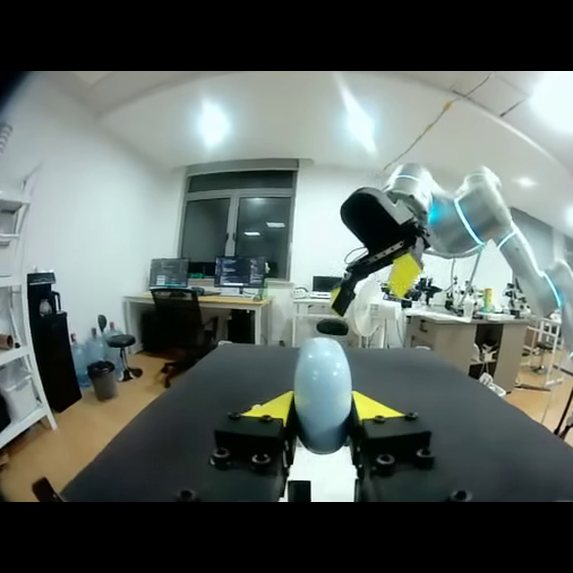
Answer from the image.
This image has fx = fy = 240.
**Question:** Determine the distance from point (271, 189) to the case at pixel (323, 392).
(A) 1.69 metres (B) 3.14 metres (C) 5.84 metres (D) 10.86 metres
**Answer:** (B) 3.14 metres

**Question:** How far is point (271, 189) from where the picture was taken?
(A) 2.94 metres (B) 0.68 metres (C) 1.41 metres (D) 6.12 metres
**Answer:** (A) 2.94 metres

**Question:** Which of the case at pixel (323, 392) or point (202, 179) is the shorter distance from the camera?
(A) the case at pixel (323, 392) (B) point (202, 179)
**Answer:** (A) the case at pixel (323, 392)

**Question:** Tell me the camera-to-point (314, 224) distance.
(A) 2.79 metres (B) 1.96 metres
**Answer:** (A) 2.79 metres

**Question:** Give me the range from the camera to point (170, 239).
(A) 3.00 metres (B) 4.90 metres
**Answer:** (A) 3.00 metres

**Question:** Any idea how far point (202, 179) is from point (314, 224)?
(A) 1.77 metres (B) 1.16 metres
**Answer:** (A) 1.77 metres

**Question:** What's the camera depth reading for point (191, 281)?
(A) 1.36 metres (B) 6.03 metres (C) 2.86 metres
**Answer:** (C) 2.86 metres

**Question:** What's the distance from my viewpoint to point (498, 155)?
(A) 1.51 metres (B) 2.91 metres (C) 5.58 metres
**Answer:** (A) 1.51 metres

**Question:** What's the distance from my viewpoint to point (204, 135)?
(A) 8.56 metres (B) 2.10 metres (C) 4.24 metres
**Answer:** (B) 2.10 metres

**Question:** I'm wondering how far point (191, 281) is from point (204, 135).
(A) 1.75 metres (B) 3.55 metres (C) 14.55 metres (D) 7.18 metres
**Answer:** (A) 1.75 metres

